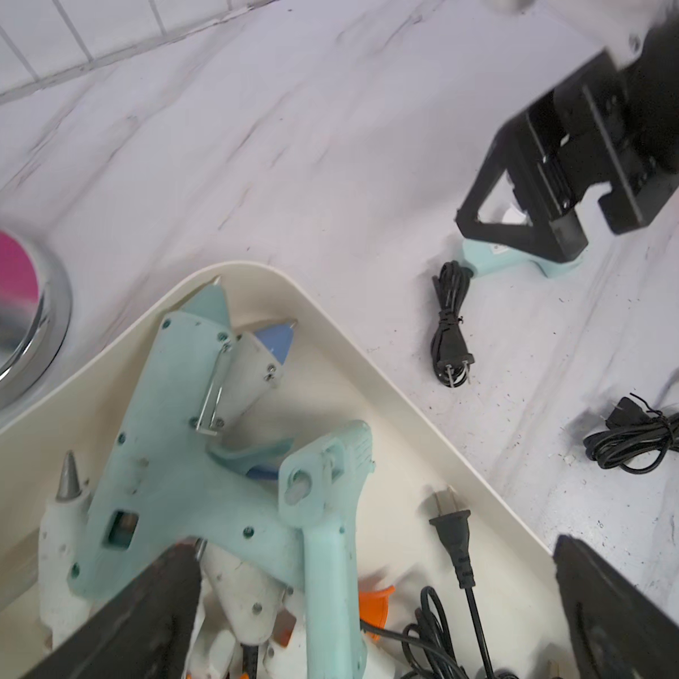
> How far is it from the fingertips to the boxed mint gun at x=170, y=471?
The distance separating the boxed mint gun at x=170, y=471 from the fingertips is 142 millimeters.
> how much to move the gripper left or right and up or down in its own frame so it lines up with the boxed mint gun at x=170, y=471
Aligning the claw with the boxed mint gun at x=170, y=471 in the gripper's frame takes 101 millimeters left and 55 millimeters down.
